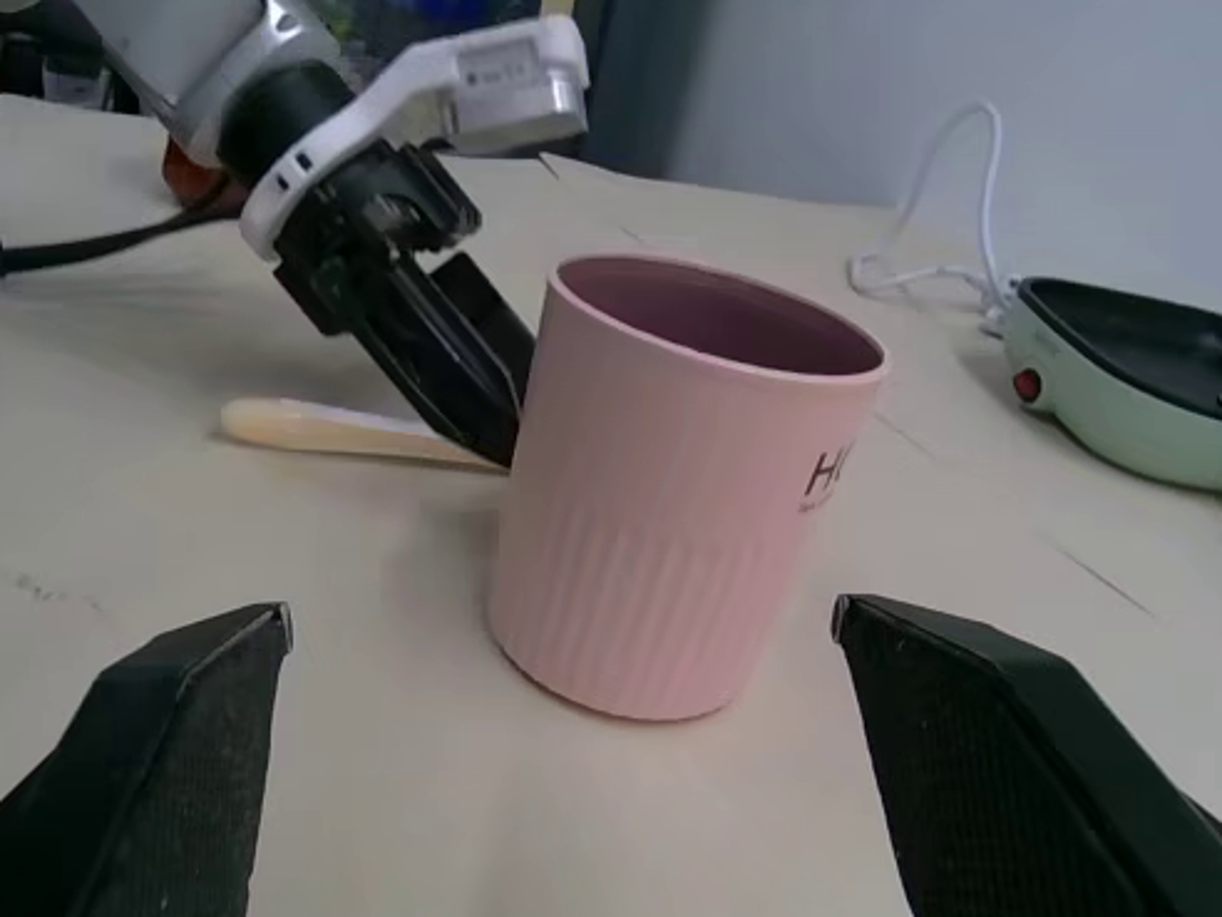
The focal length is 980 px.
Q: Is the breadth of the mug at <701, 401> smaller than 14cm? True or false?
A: True
